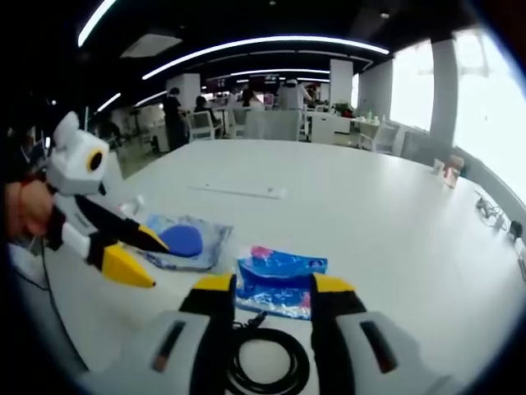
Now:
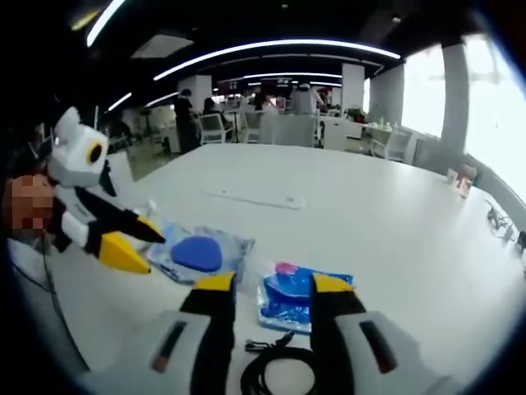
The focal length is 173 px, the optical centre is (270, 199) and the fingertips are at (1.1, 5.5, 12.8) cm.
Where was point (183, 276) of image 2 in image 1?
[166, 262]
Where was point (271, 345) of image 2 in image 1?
[244, 325]
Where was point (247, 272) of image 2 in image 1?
[224, 255]
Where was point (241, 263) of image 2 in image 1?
[218, 248]
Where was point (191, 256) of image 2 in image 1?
[174, 243]
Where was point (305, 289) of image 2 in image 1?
[279, 271]
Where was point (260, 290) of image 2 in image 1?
[235, 271]
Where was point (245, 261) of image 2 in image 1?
[222, 245]
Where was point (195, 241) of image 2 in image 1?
[178, 230]
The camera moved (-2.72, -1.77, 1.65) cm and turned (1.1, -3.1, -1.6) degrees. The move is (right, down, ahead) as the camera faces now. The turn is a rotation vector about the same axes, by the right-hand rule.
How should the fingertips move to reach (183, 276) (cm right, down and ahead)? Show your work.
In image 1: (166, 262)
Lens distortion: too large to triangulate
Estimated depth ≈ 24.8 cm
Right of the camera ≈ -14.9 cm
Down from the camera ≈ 13.3 cm
Offset = (right, down, depth) − fingertips = (-14.9, 13.3, 24.8) − (1.1, 5.5, 12.8) = (-16.0, 7.8, 12.0) cm
Between the fingers? no
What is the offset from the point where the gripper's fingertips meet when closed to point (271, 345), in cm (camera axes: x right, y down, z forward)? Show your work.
In image 1: (244, 325)
Lens distortion: too large to triangulate
Estimated depth ≈ 15.7 cm
Right of the camera ≈ 0.2 cm
Down from the camera ≈ 18.0 cm
Offset = (right, down, depth) − fingertips = (0.2, 18.0, 15.7) − (1.1, 5.5, 12.8) = (-0.9, 12.5, 2.9) cm
Between the fingers? no
